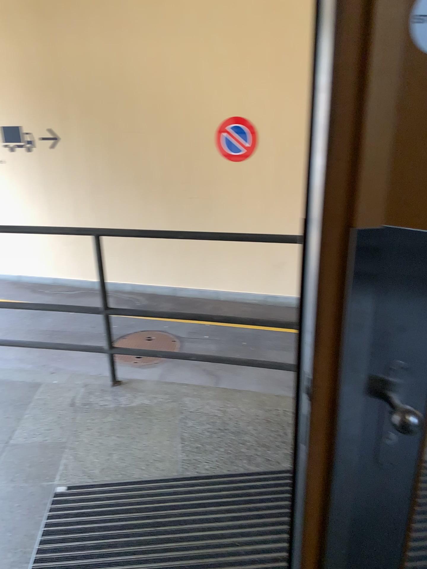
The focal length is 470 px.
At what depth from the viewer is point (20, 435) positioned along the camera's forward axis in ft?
7.63

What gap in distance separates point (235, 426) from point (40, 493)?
937 millimetres

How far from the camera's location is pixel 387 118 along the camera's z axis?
0.69 metres

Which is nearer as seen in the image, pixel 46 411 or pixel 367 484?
pixel 367 484

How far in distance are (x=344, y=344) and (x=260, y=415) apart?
1733mm

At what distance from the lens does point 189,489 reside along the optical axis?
1970mm

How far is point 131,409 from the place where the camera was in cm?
252

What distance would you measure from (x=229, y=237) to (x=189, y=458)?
1064mm

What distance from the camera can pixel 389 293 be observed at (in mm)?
783

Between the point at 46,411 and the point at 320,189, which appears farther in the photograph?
the point at 46,411

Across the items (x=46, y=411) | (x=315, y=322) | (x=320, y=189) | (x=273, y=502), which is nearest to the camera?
(x=320, y=189)

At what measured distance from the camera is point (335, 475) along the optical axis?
913mm

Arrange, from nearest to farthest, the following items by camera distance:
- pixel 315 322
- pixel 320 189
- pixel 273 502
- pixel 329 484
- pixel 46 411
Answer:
pixel 320 189 → pixel 315 322 → pixel 329 484 → pixel 273 502 → pixel 46 411

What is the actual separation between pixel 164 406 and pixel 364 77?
7.12 ft

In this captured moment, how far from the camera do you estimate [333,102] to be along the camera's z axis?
68cm

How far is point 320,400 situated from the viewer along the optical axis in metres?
0.85

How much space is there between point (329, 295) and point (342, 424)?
0.27 m

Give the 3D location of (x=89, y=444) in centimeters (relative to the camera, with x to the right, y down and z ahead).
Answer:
(-59, 80, 226)

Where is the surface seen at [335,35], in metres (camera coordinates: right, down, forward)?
(0.17, -0.33, 0.65)

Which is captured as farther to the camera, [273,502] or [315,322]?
[273,502]

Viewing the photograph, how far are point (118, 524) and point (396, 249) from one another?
1.61 m

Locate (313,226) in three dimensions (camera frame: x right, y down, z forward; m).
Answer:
(0.16, -0.08, 0.75)

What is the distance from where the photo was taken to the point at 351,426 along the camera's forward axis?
0.88 meters
